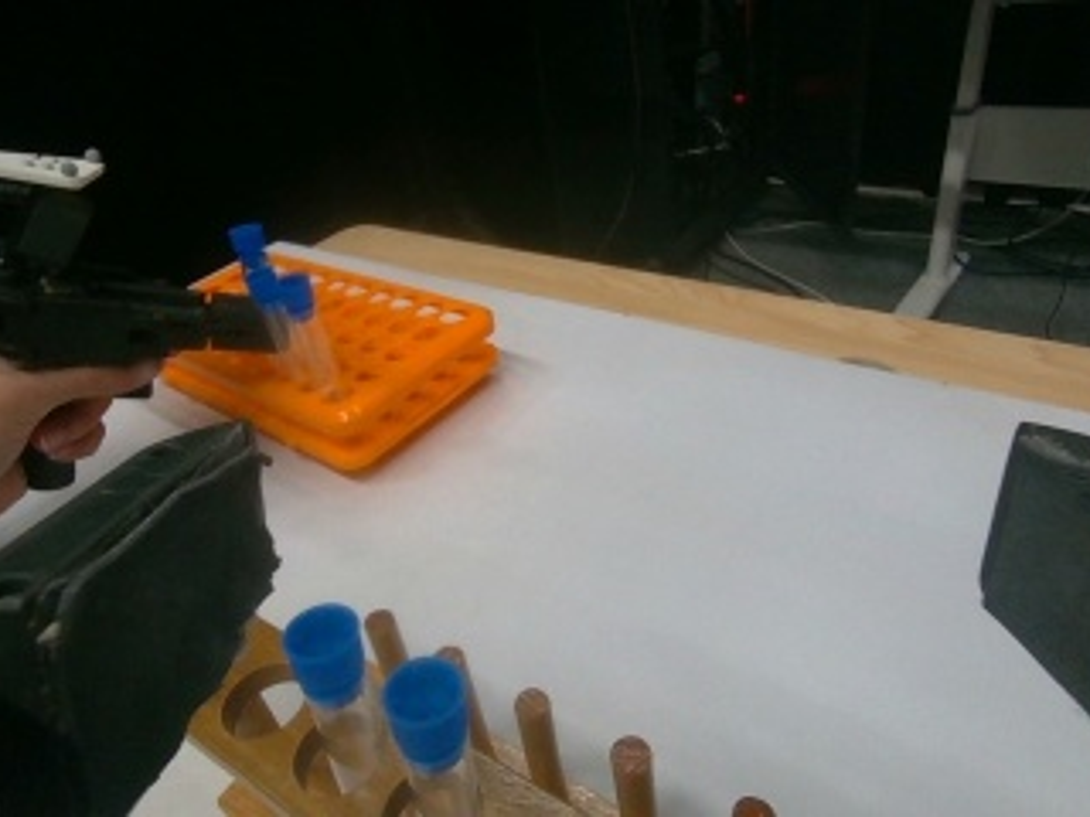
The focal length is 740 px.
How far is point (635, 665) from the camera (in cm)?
28.5
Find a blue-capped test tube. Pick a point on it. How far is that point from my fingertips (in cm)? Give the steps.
Where the fingertips would meet: at (605, 464), depth: about 11.2 cm
Blue-capped test tube: at (424, 689), depth: about 14.5 cm
Ahead = object depth - fingertip depth = 14.5 - 11.2 = 3.3 cm
Right of the fingertips: about -3.3 cm
Down from the fingertips: about 4.7 cm
Straight-line distance = sqrt(ahead^2 + right^2 + down^2) = sqrt(3.3^2 + (-3.3)^2 + 4.7^2) = 6.6 cm
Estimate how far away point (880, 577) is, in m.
0.301
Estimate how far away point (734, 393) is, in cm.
41.6
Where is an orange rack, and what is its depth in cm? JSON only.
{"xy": [413, 352], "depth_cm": 41.4}
